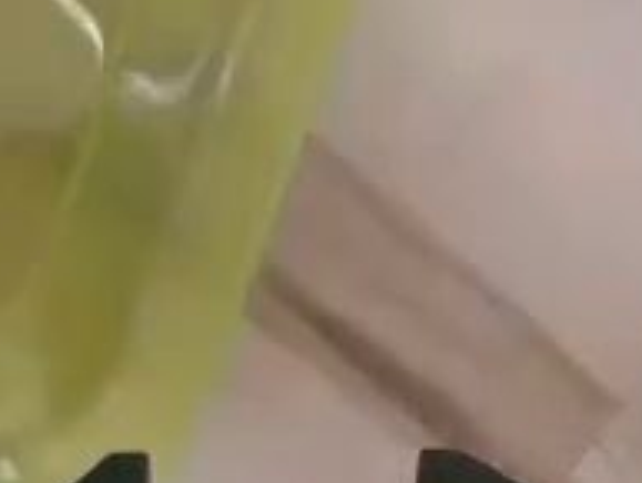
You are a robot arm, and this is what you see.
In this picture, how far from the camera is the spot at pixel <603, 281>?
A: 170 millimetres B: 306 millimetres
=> A: 170 millimetres
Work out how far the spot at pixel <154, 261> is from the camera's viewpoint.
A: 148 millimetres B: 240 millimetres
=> A: 148 millimetres
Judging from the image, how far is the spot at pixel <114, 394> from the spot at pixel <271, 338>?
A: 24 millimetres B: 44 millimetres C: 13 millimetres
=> A: 24 millimetres
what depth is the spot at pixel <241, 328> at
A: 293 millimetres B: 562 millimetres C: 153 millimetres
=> C: 153 millimetres
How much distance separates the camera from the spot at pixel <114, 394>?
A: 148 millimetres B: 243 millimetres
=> A: 148 millimetres
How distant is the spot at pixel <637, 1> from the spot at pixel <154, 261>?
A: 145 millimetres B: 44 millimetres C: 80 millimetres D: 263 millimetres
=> C: 80 millimetres
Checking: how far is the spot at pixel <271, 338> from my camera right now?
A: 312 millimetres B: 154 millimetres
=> B: 154 millimetres
